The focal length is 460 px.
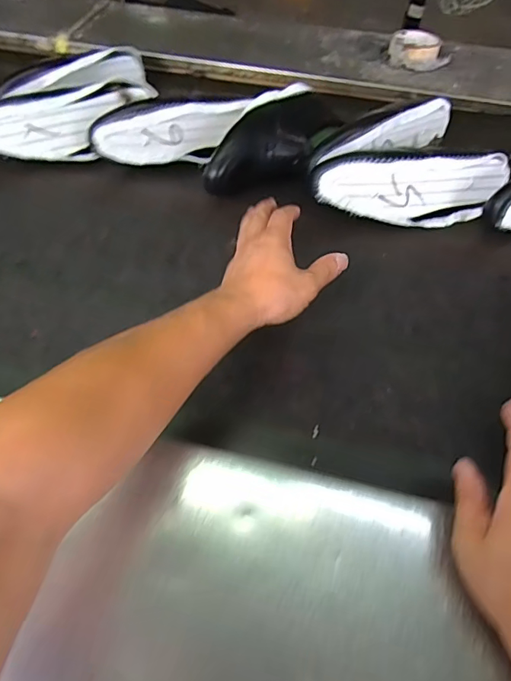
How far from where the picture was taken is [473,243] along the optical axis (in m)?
0.595

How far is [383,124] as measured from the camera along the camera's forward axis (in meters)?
0.618

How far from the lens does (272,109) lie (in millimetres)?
617

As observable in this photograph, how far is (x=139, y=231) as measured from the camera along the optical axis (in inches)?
23.53

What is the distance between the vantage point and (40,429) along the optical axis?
243 mm

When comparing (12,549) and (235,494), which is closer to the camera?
(12,549)

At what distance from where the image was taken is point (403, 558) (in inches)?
13.19

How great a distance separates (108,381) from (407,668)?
268mm

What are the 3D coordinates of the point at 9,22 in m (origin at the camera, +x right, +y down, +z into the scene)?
(-0.500, -0.647, 0.933)

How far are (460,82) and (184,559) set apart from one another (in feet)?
2.792

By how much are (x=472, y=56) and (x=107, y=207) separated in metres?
0.735

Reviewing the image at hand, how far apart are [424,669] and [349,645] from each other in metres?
0.049

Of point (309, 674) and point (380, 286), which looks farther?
point (380, 286)

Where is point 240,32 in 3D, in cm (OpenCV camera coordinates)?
(-2.9, -58.6, 87.2)

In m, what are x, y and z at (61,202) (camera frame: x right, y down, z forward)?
(-0.268, -0.191, 0.633)

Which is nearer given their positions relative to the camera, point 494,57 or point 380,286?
point 380,286

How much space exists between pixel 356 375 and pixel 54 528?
12.59 inches

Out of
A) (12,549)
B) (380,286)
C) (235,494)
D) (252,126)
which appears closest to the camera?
(12,549)

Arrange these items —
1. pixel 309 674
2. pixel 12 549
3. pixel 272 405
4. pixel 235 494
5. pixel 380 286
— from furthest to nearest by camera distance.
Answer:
pixel 380 286 → pixel 272 405 → pixel 235 494 → pixel 309 674 → pixel 12 549

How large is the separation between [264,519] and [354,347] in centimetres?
21.6

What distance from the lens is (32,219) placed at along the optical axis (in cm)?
60.9

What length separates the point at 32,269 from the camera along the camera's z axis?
0.551 m

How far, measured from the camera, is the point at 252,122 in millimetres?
600
